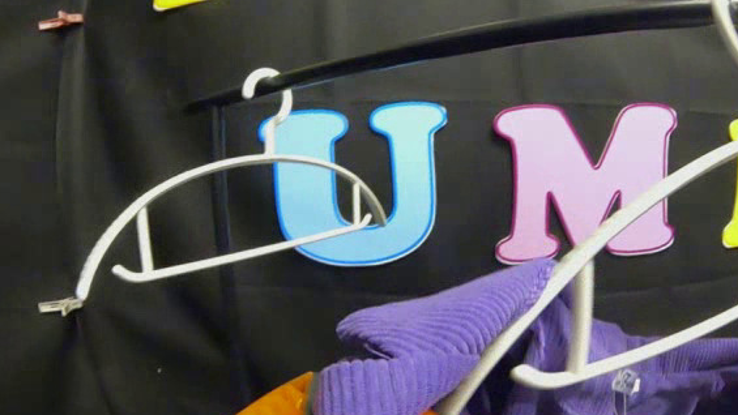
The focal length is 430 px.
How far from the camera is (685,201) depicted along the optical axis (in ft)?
2.030

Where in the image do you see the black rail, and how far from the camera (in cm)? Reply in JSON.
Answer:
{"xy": [544, 30], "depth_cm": 21.7}

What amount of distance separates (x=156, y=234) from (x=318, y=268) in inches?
14.49

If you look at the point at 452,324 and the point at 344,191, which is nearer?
the point at 452,324

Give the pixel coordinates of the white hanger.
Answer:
(713,225)

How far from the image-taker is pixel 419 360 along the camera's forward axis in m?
0.123

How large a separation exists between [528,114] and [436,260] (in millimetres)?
328

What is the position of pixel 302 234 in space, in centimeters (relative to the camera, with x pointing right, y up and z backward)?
(-12.1, -5.6, -75.3)

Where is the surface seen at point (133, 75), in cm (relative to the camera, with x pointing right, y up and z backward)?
(-50.5, 32.0, -75.5)

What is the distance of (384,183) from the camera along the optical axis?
723 mm

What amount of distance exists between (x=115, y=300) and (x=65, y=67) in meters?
0.654

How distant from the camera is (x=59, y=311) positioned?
2.442ft

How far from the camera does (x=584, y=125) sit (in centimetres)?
65.3

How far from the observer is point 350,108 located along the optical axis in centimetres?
71.2

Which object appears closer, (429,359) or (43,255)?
(429,359)

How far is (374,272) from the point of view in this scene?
74.6 cm

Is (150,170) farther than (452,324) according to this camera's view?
Yes

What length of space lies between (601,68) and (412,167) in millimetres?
410

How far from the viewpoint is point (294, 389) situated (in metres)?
0.125
